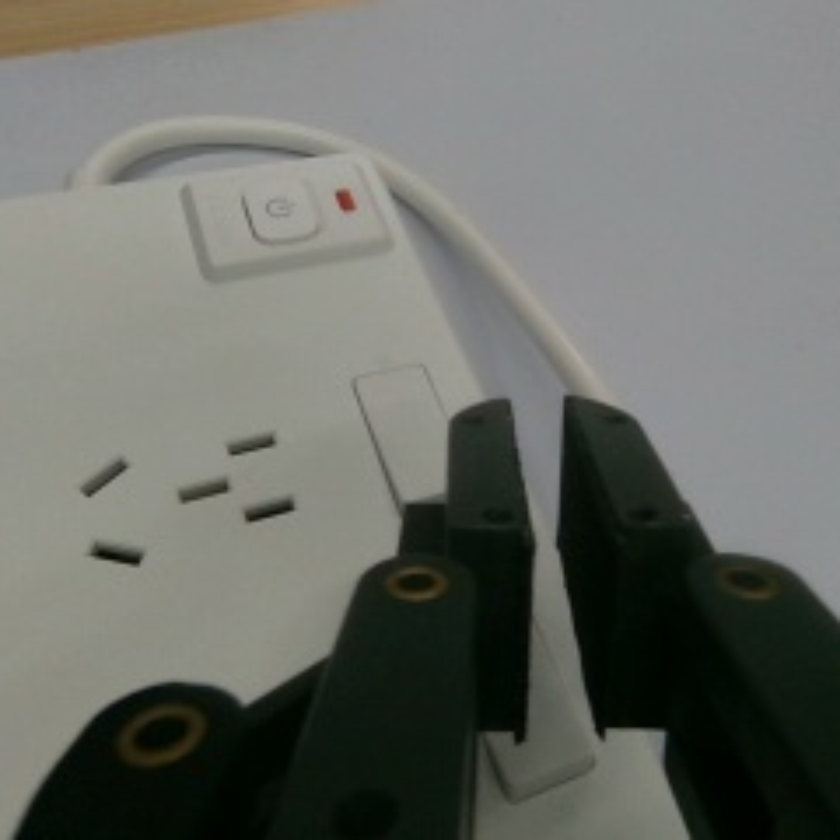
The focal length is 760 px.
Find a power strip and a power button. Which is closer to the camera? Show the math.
Power strip: pixel (218, 379), depth ≈ 13.4 cm
Power button: pixel (281, 201), depth ≈ 15.7 cm
Comparison: 13.4 < 15.7
Answer: power strip
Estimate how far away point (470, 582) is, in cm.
7.1
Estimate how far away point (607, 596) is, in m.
0.080
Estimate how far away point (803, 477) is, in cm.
16.9
